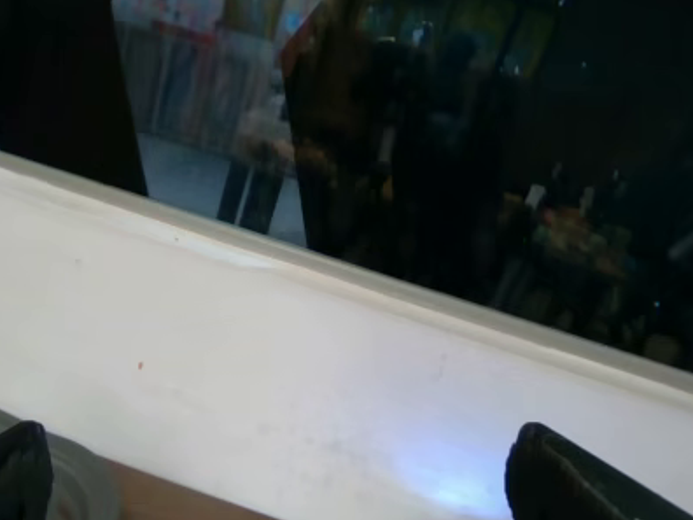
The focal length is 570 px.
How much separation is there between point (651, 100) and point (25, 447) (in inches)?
27.03

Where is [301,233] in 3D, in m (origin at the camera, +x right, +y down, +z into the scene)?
(-0.057, -0.032, 0.693)

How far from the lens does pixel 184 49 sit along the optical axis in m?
0.62

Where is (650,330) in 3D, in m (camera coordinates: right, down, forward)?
(0.354, 0.082, 0.718)

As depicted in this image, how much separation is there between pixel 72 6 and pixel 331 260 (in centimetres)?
42.2

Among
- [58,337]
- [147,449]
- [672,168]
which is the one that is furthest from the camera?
[147,449]

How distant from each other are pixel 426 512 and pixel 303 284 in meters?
0.35

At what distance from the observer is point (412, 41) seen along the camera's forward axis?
2.024 ft

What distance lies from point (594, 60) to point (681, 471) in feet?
1.62

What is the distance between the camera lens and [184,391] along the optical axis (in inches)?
28.80

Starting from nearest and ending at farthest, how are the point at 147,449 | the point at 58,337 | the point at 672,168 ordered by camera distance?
the point at 672,168 → the point at 58,337 → the point at 147,449

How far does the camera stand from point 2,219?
65.6 centimetres

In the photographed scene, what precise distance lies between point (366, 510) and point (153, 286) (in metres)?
0.41

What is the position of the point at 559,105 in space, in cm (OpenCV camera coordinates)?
(22.3, -16.4, 63.5)

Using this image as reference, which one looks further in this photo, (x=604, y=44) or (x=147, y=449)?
(x=147, y=449)

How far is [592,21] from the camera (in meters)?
0.61

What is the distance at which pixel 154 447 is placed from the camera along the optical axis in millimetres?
766

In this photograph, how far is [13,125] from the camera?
2.151ft

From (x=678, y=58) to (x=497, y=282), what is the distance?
0.961ft

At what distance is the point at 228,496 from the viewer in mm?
787

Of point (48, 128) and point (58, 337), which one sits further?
point (58, 337)

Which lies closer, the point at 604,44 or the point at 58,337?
the point at 604,44

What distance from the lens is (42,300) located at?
693mm
